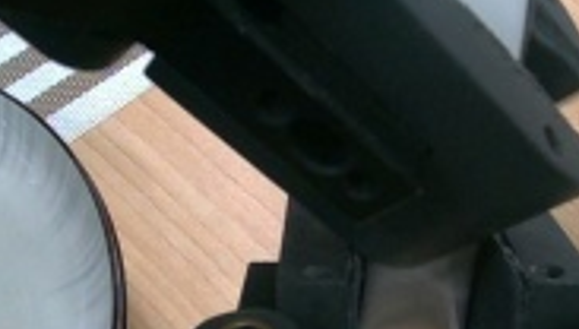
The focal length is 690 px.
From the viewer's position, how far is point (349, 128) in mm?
81

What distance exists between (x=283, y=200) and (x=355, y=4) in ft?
0.582

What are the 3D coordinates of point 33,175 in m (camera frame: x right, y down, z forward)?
(-0.081, 0.004, 0.224)

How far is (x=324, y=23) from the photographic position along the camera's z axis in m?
0.075

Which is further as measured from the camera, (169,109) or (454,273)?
(169,109)

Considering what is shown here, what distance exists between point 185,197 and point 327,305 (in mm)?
180

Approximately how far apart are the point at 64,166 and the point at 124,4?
5.91 inches

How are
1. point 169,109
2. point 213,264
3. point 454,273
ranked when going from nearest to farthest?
point 454,273
point 213,264
point 169,109

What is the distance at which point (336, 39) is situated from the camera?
2.98 inches

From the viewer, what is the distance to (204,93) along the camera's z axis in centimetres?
8.1

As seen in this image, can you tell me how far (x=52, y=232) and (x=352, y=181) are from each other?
0.158 meters

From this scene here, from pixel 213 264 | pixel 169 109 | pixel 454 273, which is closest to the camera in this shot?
pixel 454 273

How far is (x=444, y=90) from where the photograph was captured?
0.078 metres

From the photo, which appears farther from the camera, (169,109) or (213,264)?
(169,109)

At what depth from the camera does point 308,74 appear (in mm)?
78

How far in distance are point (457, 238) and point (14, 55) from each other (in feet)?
0.801

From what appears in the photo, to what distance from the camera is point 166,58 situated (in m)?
0.078

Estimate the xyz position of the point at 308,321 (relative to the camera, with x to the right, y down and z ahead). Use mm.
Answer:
(2, 17, 74)

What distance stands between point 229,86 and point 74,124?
19.9cm

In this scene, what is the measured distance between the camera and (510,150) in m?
0.081

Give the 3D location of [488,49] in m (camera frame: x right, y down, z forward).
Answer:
(0.024, -0.014, 0.082)

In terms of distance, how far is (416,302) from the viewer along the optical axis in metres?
0.088
